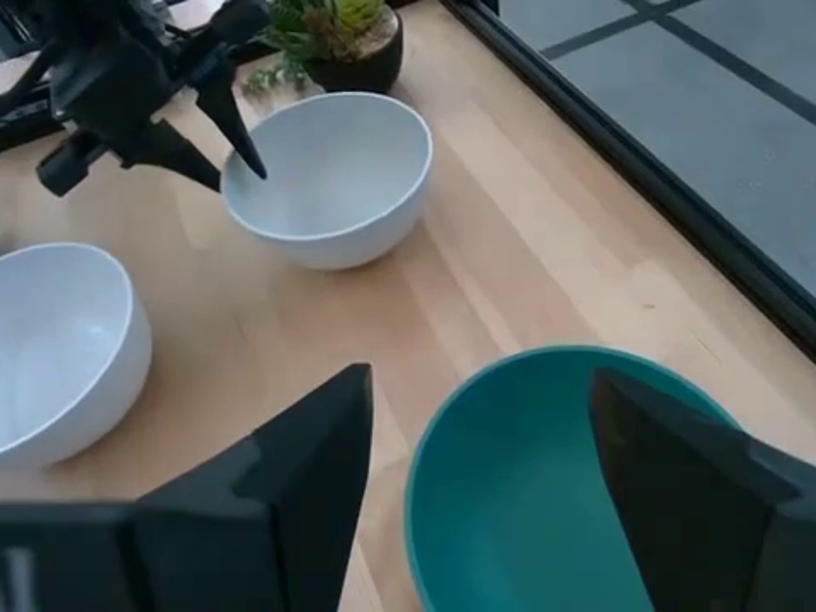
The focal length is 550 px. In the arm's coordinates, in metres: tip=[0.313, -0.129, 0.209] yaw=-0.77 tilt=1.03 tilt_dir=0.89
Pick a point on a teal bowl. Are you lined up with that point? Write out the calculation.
Teal bowl: at (517, 546)
Where the gripper would land if it went straight down: (511, 592)
Error right in the image ≈ 0.005 m
Error up in the image ≈ 0.020 m
Image right, in the arm's axes = (cos(yaw), sin(yaw)) = (cos(-0.77), sin(-0.77)) = (0.718, -0.696)
Image up, in the arm's axes = (-sin(yaw), cos(yaw)) = (0.696, 0.718)
Move = error right × image right + error up × image up = 0.005 × (0.718, -0.696) + 0.020 × (0.696, 0.718) = (0.018, 0.011) m
New position = tip + move = (0.313, -0.129) + (0.018, 0.011) = (0.331, -0.118) m
Length of the move = √(0.018² + 0.011²) = 0.021 m
Lined up (within 0.02 m)? 0.021 ≥ 0.02, so no
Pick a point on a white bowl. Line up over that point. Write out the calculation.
White bowl: at (22, 349)
Where the gripper would land if it went straight down: (511, 592)
Error right in the image ≈ -0.321 m
Error up in the image ≈ 0.150 m
Image right, in the arm's axes = (cos(yaw), sin(yaw)) = (cos(-0.77), sin(-0.77)) = (0.718, -0.696)
Image up, in the arm's axes = (-sin(yaw), cos(yaw)) = (0.696, 0.718)
Move = error right × image right + error up × image up = -0.321 × (0.718, -0.696) + 0.150 × (0.696, 0.718) = (-0.126, 0.331) m
New position = tip + move = (0.313, -0.129) + (-0.126, 0.331) = (0.187, 0.202) m
Length of the move = √((-0.126)² + 0.331²) = 0.354 m
Lined up before moving (within 0.02 m)? 0.354 ≥ 0.02, so no
